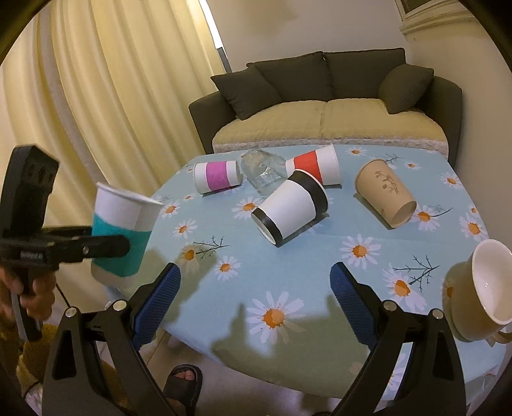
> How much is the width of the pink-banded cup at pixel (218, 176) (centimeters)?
Roughly 6.5 cm.
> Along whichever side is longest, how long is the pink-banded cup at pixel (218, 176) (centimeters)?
About 9.8 cm.
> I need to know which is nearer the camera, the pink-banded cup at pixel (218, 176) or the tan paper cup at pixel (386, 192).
The tan paper cup is nearer.
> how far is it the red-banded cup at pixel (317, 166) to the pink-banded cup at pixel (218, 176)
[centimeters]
Best guess: 20.0 cm.
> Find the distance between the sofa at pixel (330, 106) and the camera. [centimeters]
Depth: 88.0 cm.
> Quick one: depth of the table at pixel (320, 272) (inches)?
The depth is 8.6 in.
